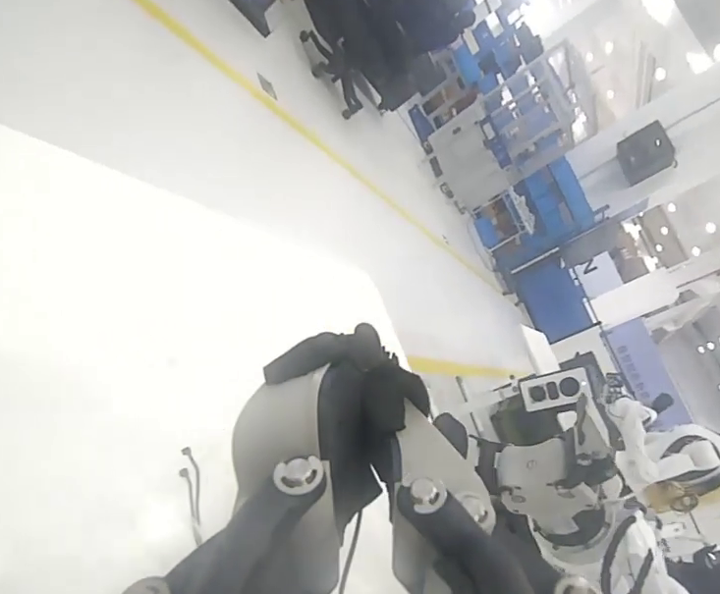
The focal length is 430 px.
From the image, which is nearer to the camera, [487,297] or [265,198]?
[265,198]

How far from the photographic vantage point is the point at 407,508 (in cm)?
8.3

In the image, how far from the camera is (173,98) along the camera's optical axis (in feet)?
6.368

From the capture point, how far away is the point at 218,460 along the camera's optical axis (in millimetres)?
337

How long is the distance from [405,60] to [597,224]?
2884 mm

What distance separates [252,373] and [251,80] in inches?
99.91

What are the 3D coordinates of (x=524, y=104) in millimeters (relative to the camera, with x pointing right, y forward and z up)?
(1797, 5191, 1990)

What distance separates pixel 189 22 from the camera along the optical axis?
234.1cm

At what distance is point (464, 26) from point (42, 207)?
4.267 meters

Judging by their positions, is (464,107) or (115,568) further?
(464,107)

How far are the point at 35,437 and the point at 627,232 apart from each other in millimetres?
6729

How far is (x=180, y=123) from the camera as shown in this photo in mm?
1900

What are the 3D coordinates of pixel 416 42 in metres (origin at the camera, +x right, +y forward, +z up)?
(0.455, 3.828, 1.890)

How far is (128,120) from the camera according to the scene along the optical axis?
165.4 centimetres

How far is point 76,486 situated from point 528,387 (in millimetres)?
362

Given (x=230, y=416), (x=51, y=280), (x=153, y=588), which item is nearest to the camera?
(x=153, y=588)

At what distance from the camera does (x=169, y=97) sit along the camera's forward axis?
6.300ft

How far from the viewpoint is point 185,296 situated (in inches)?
16.19

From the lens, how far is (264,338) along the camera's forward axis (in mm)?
472

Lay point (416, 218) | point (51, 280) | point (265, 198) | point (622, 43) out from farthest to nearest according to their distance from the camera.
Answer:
point (622, 43) > point (416, 218) > point (265, 198) > point (51, 280)

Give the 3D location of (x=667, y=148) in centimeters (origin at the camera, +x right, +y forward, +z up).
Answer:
(319.3, 481.3, 145.2)

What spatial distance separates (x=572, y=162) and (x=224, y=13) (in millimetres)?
4101

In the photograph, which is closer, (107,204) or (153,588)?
(153,588)
